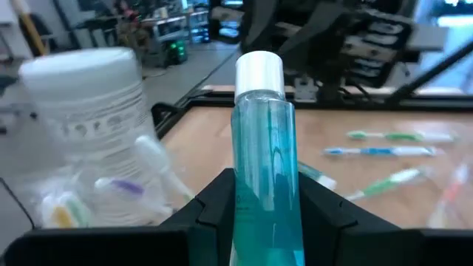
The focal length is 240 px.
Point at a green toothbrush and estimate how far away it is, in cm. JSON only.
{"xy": [419, 137], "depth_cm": 44.7}
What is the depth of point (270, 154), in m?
0.088
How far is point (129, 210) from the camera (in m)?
0.291
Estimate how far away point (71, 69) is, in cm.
21.3
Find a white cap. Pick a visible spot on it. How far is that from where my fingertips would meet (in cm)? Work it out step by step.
Where the fingertips would meet: at (260, 177), depth ≈ 11.0 cm
White cap: at (260, 74), depth ≈ 10.5 cm
Ahead = object depth - fingertip depth = 10.5 - 11.0 = -0.5 cm
Right of the fingertips ≈ 0.0 cm
Down from the fingertips ≈ -4.6 cm
Distance = sqrt(ahead^2 + right^2 + down^2) = sqrt((-0.5)^2 + 0.0^2 + (-4.6)^2) = 4.6 cm
